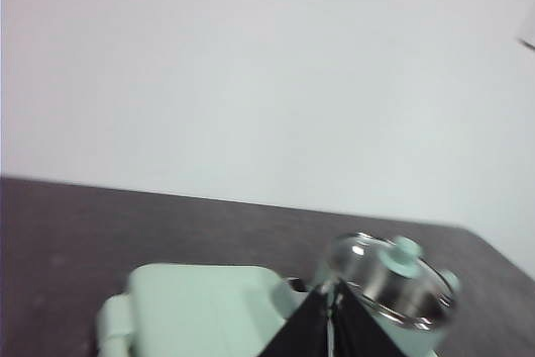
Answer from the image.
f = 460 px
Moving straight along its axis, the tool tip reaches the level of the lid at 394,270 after 325 mm.
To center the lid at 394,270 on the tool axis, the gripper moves 67 mm to the right and 183 mm down.
